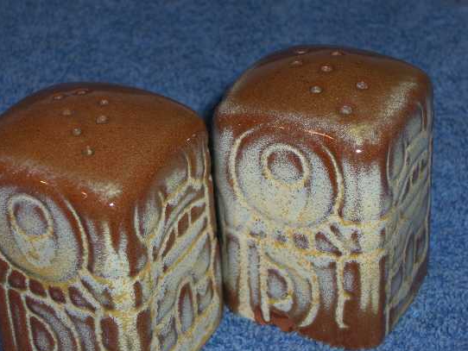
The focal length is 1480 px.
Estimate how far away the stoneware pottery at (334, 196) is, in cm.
43.3
